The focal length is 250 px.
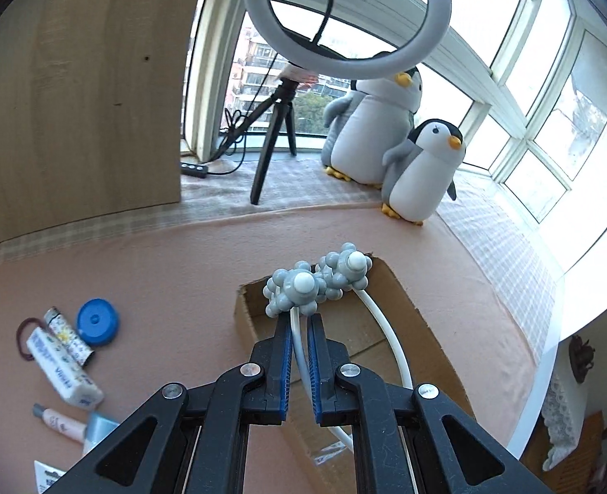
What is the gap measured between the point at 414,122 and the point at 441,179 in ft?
0.510

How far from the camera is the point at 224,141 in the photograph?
0.388m

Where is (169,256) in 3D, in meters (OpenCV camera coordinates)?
(-0.156, 0.011, 0.269)

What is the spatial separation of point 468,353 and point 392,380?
0.166 meters

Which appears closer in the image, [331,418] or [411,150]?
[331,418]

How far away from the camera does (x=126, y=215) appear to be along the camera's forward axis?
0.285m

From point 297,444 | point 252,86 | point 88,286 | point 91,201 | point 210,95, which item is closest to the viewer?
point 297,444

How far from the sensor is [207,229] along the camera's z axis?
0.313m

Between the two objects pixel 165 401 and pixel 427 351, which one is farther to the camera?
pixel 427 351

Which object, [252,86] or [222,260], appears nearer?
[222,260]

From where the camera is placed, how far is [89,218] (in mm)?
260

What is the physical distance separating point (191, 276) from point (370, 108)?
40.5 cm

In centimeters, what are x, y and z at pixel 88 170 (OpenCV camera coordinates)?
(-26.9, -9.9, 22.3)

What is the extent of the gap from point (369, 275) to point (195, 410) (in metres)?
0.258

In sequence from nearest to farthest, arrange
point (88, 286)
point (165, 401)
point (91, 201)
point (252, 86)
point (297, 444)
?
1. point (165, 401)
2. point (297, 444)
3. point (88, 286)
4. point (91, 201)
5. point (252, 86)

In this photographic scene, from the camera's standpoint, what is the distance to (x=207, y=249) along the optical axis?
29.4 cm

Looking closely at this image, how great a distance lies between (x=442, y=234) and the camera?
1.610ft

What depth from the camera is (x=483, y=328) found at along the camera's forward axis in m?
0.349

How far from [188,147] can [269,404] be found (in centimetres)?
45.2

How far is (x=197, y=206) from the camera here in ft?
1.098

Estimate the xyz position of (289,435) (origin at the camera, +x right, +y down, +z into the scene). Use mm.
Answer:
(-11, 153, 165)

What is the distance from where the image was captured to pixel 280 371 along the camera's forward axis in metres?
0.075

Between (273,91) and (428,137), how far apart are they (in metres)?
0.261
